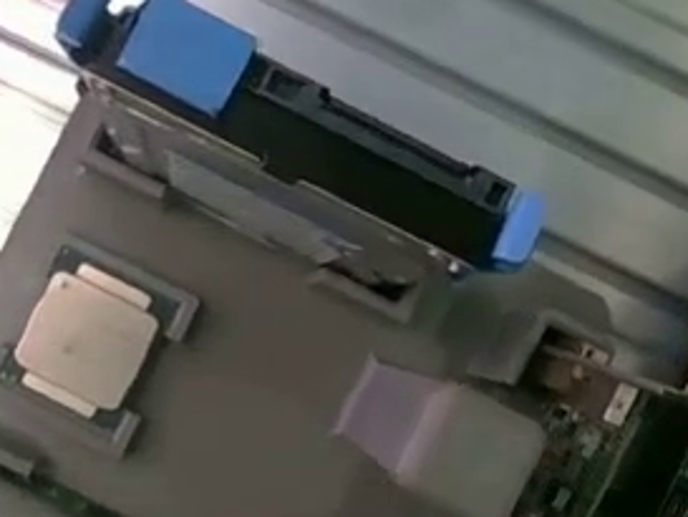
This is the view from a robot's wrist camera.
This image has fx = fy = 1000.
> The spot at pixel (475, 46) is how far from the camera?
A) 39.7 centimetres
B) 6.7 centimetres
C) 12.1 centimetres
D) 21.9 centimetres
A
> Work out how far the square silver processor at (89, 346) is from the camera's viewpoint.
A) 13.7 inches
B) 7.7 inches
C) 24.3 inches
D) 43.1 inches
A
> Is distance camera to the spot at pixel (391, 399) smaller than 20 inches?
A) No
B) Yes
B
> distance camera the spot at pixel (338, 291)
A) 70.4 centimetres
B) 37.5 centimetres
B
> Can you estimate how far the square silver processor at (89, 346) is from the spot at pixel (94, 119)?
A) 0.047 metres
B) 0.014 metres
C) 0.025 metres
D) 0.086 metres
D
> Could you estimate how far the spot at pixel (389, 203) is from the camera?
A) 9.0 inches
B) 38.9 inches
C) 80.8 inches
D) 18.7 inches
A
